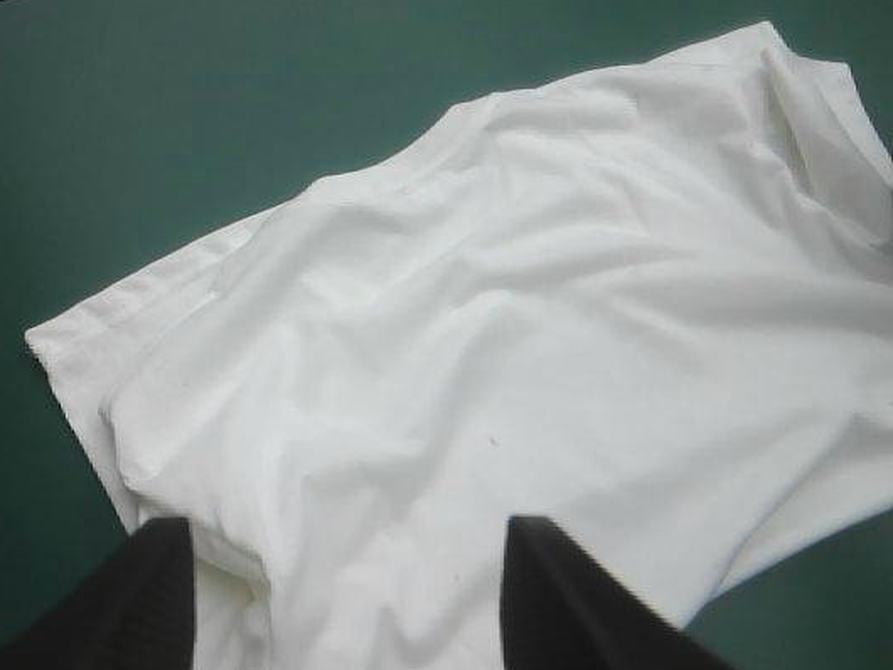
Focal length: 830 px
How should I move, left or right, to get my gripper in line with the white cloth at (598, 312)?
Right
After going 7 in forward, am I still short of the white cloth at (598, 312)? Write 1 for yes and 0 for no.
1
